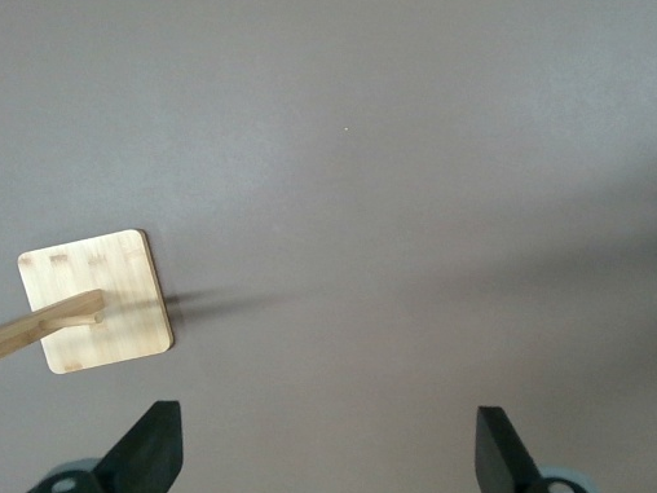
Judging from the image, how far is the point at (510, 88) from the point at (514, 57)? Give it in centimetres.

It's about 3.7 centimeters.

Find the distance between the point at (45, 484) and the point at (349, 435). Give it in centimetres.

The distance is about 59.0 centimeters.

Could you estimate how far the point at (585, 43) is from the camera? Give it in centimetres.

Maybe 58.2 centimeters.

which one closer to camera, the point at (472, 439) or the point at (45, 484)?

The point at (45, 484).

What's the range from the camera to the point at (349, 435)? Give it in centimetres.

Roughly 65.6 centimeters.

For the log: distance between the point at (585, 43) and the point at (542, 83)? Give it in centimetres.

It comes to 6.9 centimeters.

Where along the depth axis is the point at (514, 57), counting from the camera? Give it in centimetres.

The point at (514, 57) sits about 58.9 centimeters away.

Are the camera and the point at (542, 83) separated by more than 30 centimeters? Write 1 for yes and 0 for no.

1

